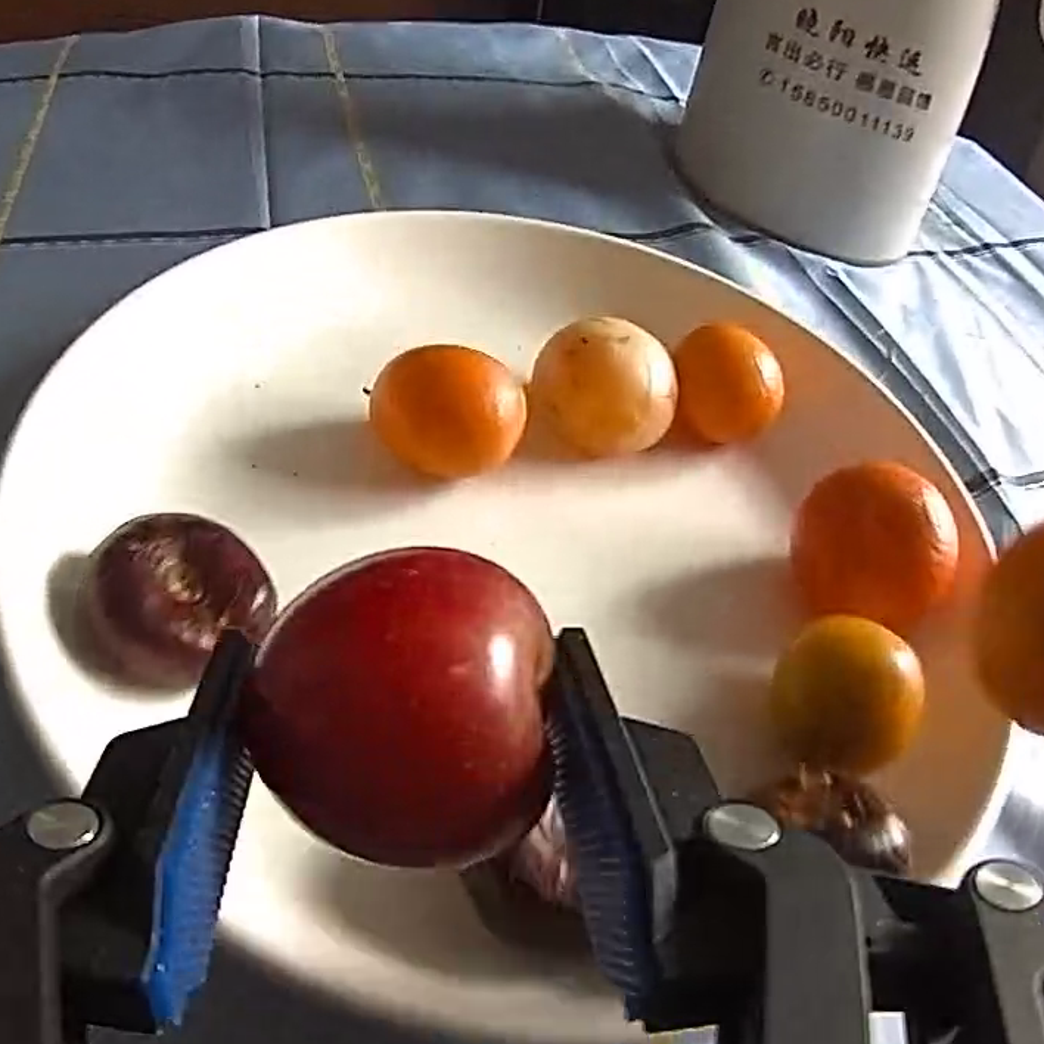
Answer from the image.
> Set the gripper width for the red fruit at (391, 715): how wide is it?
4cm
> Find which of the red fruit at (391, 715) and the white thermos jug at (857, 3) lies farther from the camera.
the white thermos jug
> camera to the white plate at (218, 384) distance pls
26cm
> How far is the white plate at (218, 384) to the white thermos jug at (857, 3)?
31cm
